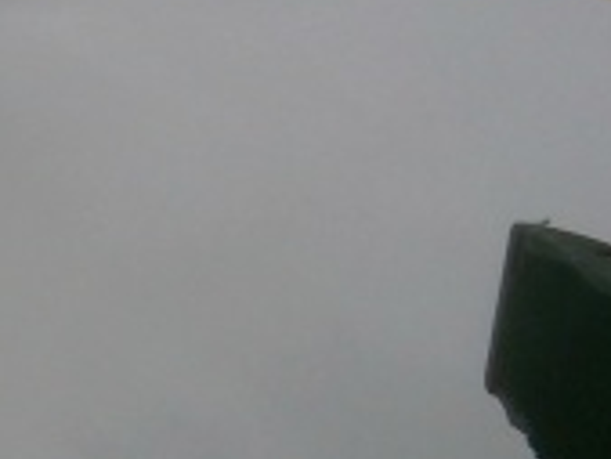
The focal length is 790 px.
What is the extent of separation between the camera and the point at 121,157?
0.945 ft

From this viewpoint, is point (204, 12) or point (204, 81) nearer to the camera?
point (204, 81)

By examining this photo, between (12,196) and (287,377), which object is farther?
(12,196)

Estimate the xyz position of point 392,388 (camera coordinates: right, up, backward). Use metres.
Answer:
(0.022, -0.043, -0.225)

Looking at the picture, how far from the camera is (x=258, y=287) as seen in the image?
0.811ft

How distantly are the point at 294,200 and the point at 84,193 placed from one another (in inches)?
2.90

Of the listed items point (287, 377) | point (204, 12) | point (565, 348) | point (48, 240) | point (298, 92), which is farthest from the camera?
point (204, 12)

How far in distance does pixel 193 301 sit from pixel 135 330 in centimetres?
2.1

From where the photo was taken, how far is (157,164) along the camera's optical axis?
0.940 feet

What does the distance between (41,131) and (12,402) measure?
5.03 inches

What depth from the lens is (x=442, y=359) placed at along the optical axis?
9.24 inches

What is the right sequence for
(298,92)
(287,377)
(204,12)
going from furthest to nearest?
(204,12)
(298,92)
(287,377)

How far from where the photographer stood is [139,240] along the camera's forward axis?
0.256 m

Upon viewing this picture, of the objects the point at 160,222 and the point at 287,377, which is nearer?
the point at 287,377

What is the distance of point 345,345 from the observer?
234mm

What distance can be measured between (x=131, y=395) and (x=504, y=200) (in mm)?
149

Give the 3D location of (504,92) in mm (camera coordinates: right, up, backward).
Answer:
(78, 56, -344)

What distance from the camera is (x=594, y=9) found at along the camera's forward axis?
1.336ft

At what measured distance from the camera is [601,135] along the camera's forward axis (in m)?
0.326

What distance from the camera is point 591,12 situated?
40.3cm

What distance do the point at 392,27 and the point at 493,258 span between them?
0.502ft

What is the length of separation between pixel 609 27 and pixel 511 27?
0.140ft

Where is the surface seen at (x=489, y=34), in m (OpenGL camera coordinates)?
(0.080, 0.089, -0.380)
